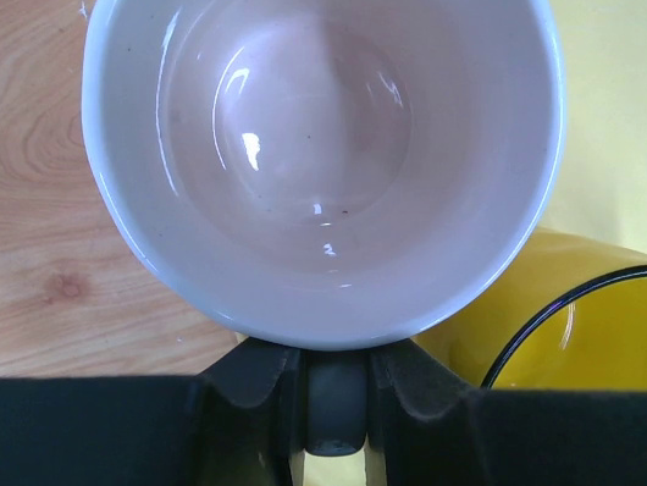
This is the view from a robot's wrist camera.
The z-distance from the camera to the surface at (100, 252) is 175 mm.
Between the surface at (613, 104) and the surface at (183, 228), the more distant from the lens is the surface at (613, 104).
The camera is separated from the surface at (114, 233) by 174 mm.
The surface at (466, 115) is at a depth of 115 mm.
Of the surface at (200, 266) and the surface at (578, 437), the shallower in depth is the surface at (578, 437).
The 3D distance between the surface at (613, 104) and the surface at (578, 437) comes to 194 mm.
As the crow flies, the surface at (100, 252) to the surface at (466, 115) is 135 mm.
